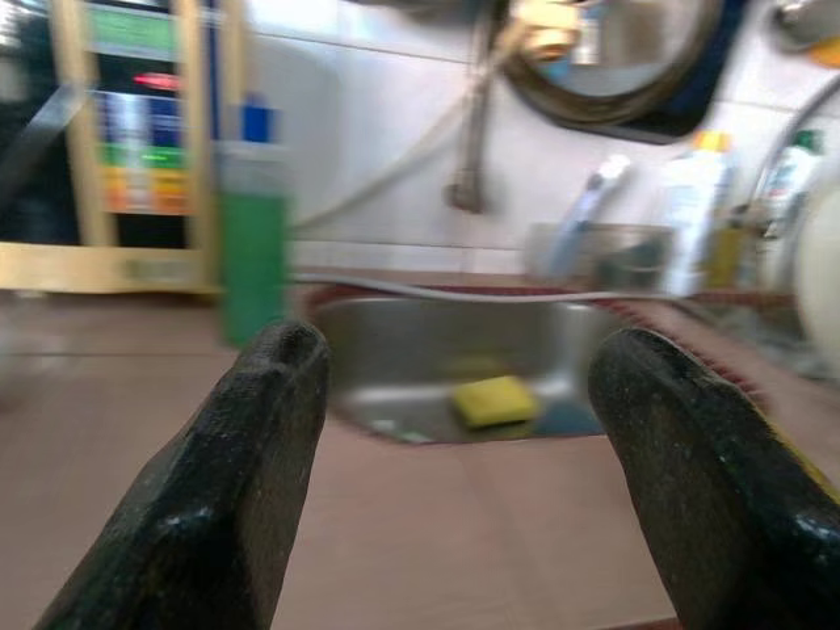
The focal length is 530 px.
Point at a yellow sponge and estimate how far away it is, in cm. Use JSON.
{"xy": [494, 400], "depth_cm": 68.1}
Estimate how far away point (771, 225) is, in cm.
77.4
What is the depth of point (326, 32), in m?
0.60
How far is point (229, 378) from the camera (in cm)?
7.7
